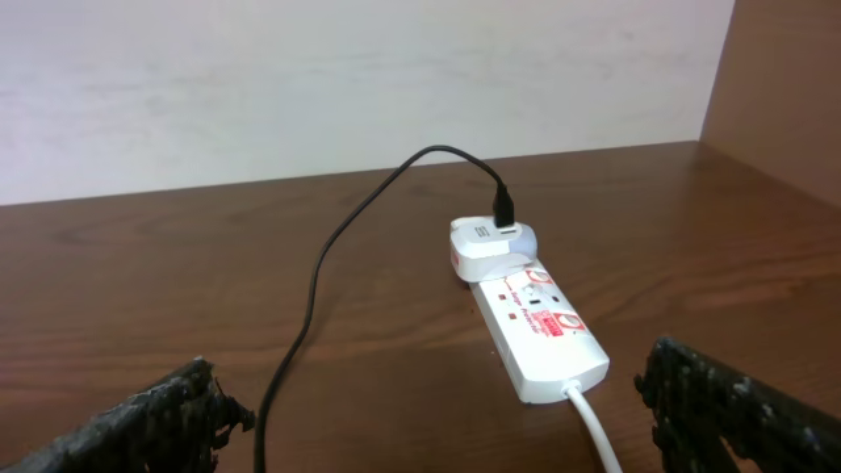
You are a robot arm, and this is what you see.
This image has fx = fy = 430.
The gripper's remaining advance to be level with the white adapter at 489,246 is 23.9 cm.
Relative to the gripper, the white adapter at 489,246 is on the right.
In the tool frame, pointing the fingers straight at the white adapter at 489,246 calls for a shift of 5.7 cm right and 8.1 cm down.
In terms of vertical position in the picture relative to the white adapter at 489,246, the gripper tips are further down.
